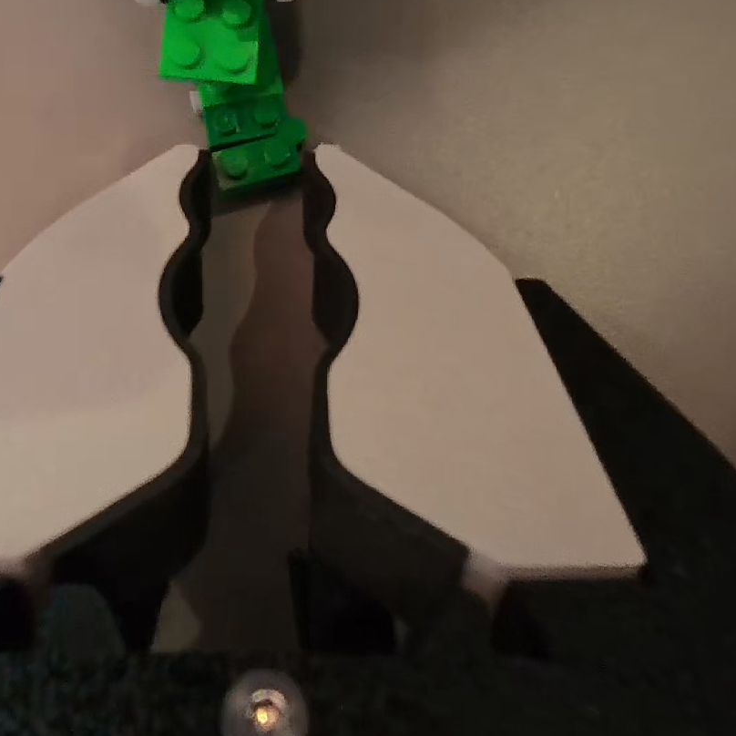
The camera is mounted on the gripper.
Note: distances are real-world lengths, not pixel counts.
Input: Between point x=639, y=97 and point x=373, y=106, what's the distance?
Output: about 0.055 metres
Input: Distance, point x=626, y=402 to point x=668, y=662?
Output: about 0.027 metres
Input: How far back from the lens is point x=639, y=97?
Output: about 0.152 metres
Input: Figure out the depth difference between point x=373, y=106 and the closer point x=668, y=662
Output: about 0.077 metres
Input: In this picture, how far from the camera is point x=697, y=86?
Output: about 0.153 metres
